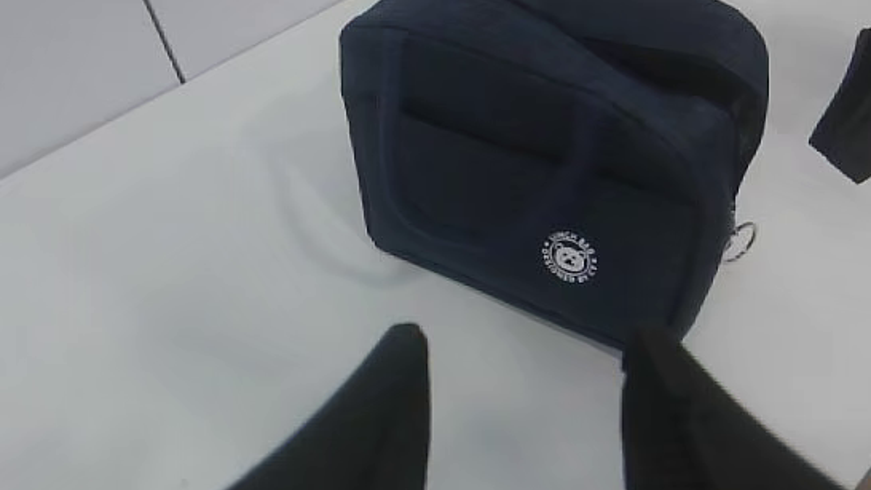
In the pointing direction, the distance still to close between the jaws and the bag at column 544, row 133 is 25.5 centimetres.
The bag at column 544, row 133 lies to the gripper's right.
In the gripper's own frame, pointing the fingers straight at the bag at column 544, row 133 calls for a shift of 1.2 centimetres right and 4.4 centimetres down.
